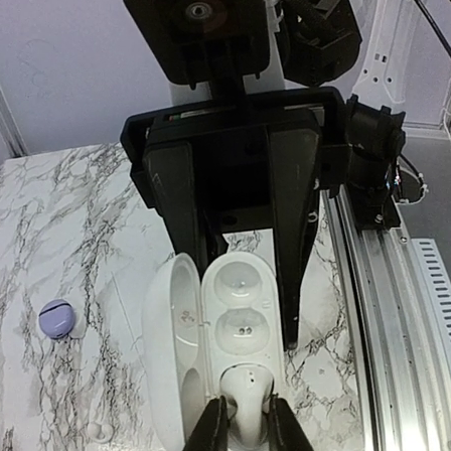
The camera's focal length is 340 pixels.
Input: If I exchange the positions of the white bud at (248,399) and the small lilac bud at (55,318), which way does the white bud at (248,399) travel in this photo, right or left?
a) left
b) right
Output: a
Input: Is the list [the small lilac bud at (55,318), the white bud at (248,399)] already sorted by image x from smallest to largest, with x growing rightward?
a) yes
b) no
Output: a
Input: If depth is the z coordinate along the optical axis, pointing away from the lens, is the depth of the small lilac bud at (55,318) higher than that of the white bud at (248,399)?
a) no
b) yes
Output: b
